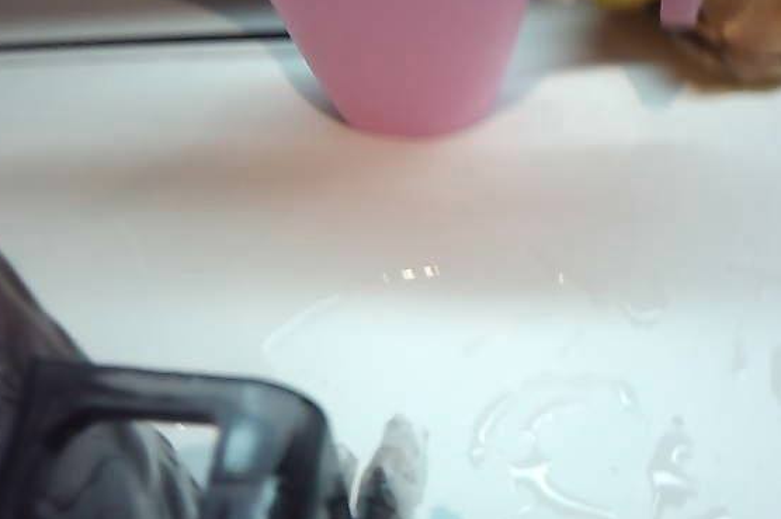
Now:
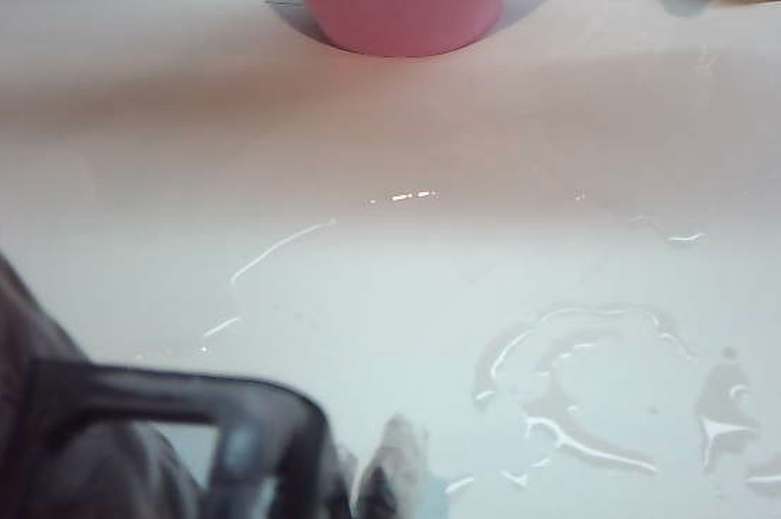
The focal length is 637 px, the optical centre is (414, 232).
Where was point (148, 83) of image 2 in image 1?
[183, 156]
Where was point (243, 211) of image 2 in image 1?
[272, 282]
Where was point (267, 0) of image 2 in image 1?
[287, 76]
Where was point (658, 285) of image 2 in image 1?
[622, 359]
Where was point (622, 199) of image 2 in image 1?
[596, 281]
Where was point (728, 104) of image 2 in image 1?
[688, 194]
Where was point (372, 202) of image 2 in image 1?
[384, 277]
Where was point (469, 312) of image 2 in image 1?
[466, 380]
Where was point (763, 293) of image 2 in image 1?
[707, 369]
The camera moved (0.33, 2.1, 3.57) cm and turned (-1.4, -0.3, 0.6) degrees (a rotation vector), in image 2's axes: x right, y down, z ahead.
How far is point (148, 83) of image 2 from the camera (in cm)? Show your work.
Same point in image 1: (183, 156)
Lens distortion: small
With the camera's turn undone = (183, 156) rotated by (1.4, 0.3, -0.6) degrees = (185, 143)
Parallax in y = 143 − 83 = 60 px
Pixels from centre = 143 − 232 = -89 px
Depth = (focal length × move down − pixels from centre × move ahead) / parallax = (637 × 2.1 − (-89) × 3.57) / 60 = (1337.7 − (-317.73)) / 60 = 1655.43 / 60 = 27.6 cm
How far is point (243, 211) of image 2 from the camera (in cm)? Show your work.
Same point in image 1: (272, 282)
Lens distortion: small
With the camera's turn undone = (272, 282) rotated by (1.4, 0.3, -0.6) degrees = (276, 268)
Parallax in y = 268 − 211 = 57 px
Pixels from centre = 268 − 232 = 36 px
Depth = (focal length × move down − pixels from centre × move ahead) / parallax = (637 × 2.1 − 36 × 3.57) / 57 = (1337.7 − 128.52) / 57 = 1209.18 / 57 = 21.2 cm
